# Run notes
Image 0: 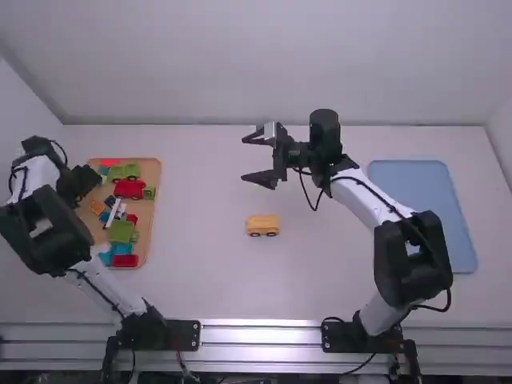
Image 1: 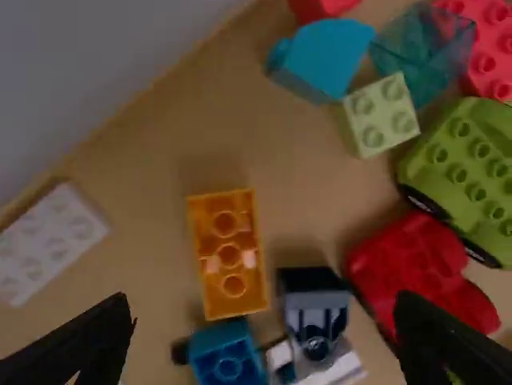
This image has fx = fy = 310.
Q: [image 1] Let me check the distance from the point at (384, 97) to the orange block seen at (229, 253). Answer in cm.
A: Approx. 10.5 centimetres.
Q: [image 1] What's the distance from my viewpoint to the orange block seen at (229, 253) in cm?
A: Approx. 15.3 centimetres.
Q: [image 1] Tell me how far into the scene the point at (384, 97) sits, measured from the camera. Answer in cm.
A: Approx. 14.8 centimetres.
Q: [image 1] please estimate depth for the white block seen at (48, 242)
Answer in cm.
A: Approx. 15.5 centimetres.
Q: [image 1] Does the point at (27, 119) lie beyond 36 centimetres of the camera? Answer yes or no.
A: No.
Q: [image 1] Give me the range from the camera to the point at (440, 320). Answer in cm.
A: Approx. 7.2 centimetres.
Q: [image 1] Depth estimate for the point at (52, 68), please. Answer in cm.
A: Approx. 14.8 centimetres.
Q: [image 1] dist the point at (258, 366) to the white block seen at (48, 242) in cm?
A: Approx. 12.2 centimetres.
